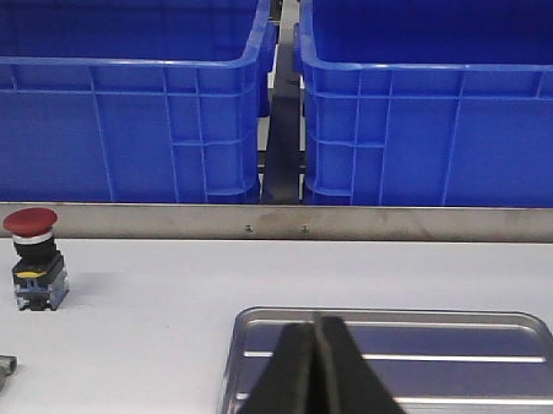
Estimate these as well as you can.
Q: By what amount is the point at (193,159) deeper than the point at (247,308)? [millimetres] Roughly is fine. Reply in plain English.
A: How much farther the point at (193,159) is than the point at (247,308) from the camera: 89 millimetres.
Q: By what amount is the point at (505,18) deeper than the point at (437,150)? [millimetres] Roughly is fine. Reply in plain English.
A: How much farther the point at (505,18) is than the point at (437,150) from the camera: 224 millimetres.
Q: By what amount is the point at (340,23) deeper than the point at (368,388)? [millimetres] Roughly is fine. Reply in plain English.
A: How much farther the point at (340,23) is than the point at (368,388) from the camera: 723 millimetres.
